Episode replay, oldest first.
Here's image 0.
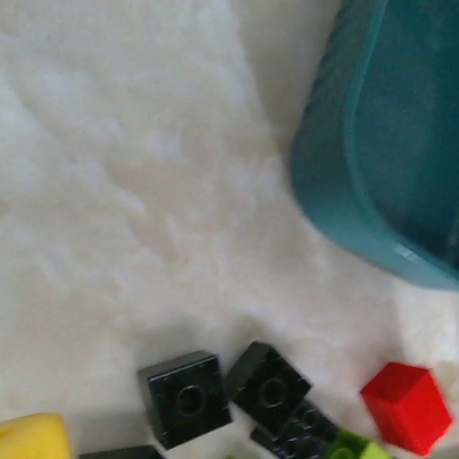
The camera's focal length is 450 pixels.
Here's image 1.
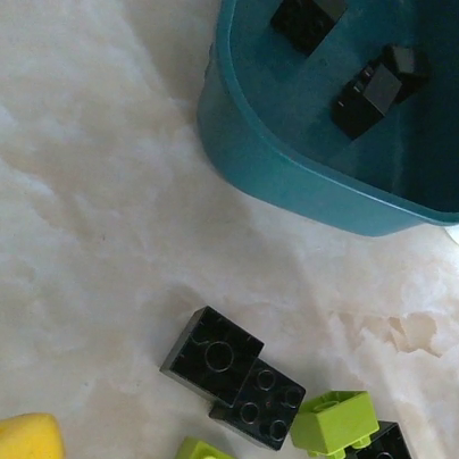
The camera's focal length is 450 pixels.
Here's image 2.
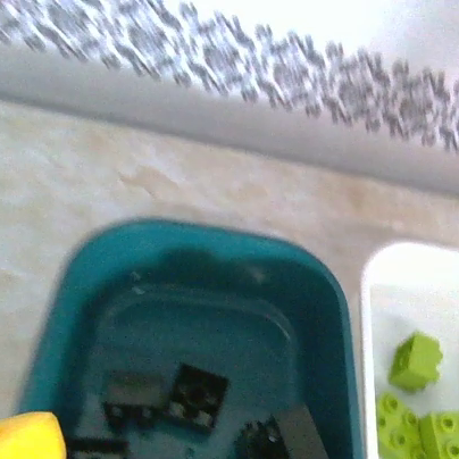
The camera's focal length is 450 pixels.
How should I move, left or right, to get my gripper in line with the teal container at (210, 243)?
With the gripper as reference, the teal container at (210, 243) sits to the left.
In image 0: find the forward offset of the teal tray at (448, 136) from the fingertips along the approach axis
Depth-wise, along the approach, the teal tray at (448, 136) lies in front of the fingers by 24.4 centimetres.
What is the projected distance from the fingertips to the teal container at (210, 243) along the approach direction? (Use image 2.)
Along the tool axis, the teal container at (210, 243) sits beyond the tool tip by 19.5 centimetres.
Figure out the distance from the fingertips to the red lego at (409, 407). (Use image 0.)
The separation between the fingertips and the red lego at (409, 407) measures 16.5 centimetres.
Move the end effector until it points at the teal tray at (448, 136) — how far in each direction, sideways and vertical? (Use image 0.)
Aligning the claw with the teal tray at (448, 136) in the gripper frame takes 11.0 centimetres to the right and 2.5 centimetres up.
